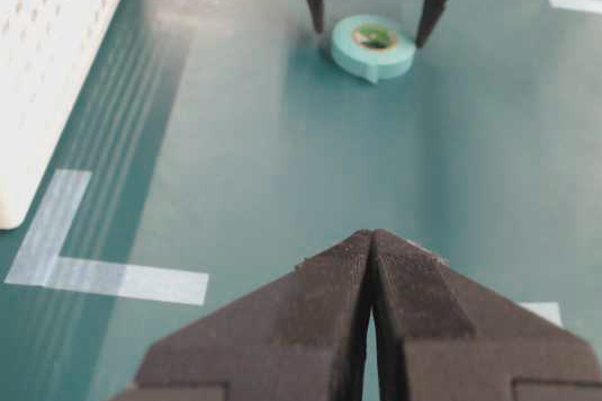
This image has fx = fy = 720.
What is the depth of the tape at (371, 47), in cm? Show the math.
True size ≈ 5.5 cm
Edge pixels: (333, 31), (411, 64)
Size in the image = √((411 − 333)² + (64 − 31)²) = 85 px
Depth = focal length × true size / size in the image = 720 × 5.5 / 85 = 46.6 cm
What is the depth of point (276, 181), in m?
0.378
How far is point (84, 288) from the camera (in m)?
0.319
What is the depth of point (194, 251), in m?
0.341
